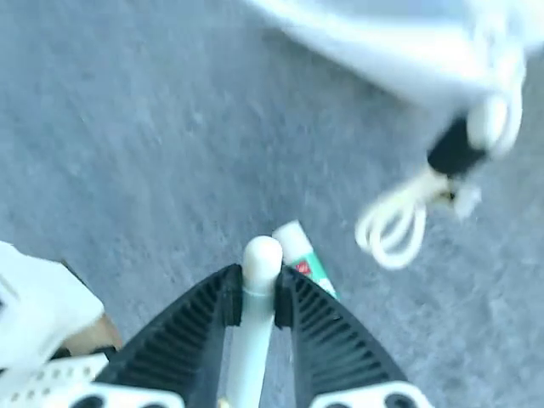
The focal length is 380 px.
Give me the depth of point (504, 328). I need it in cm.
24.2 centimeters.
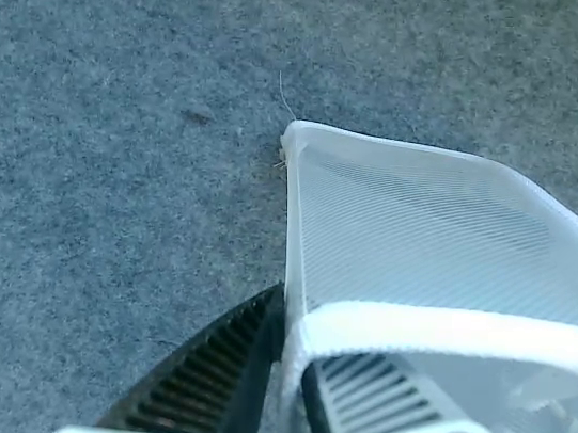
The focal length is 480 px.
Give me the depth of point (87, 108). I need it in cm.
30.3 centimeters.
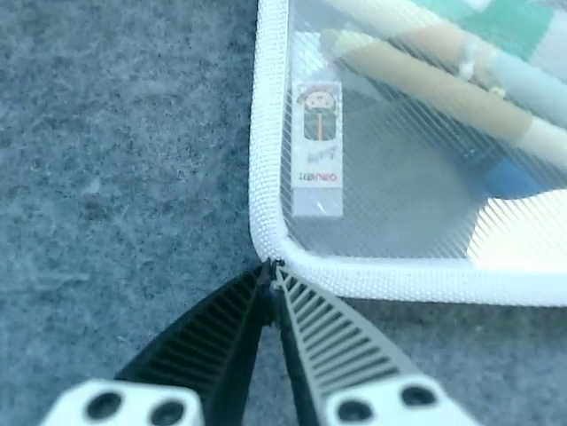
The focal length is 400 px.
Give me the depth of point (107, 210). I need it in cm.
14.5 centimeters.
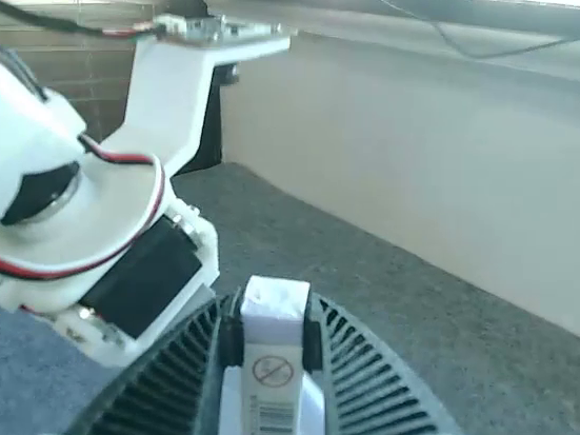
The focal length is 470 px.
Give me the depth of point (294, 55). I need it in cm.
58.4 centimeters.
